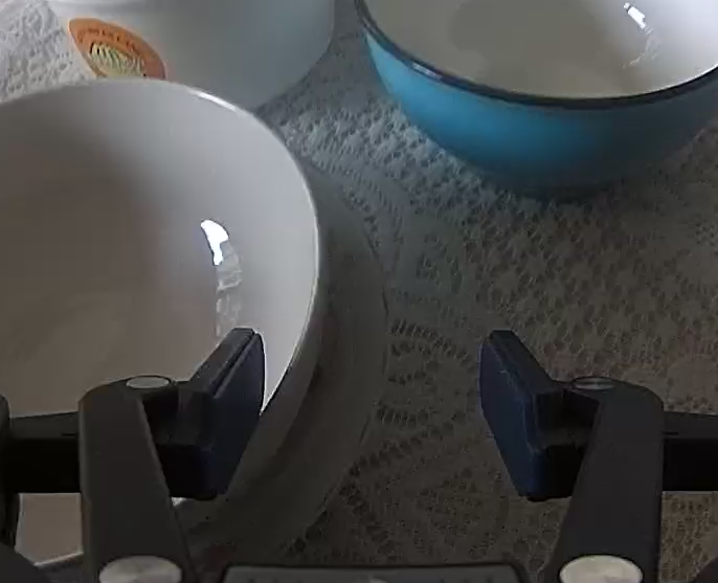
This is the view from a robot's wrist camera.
Tell me the depth offset from the spot at pixel (349,305) to the spot at pixel (503,209). Use a full sentence. Answer: Relative to the camera, the spot at pixel (503,209) is deeper than the spot at pixel (349,305) by 0.082 metres.
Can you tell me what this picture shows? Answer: A robot gripper reaches over a lace-patterned cloth, with a white bowl on the left, a blue bowl with a pale inside at the upper right, and a white object with an orange sticker behind.
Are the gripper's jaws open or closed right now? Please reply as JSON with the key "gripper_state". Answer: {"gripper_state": "open"}
Is the point at (351,400) nearer to the camera than the spot at pixel (405,191), or the other way round? Use a full sentence. Answer: Between the spot at pixel (405,191) and the point at (351,400), the one closer to the camera is the point at (351,400).
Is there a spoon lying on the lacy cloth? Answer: No, there's no spoon in view.
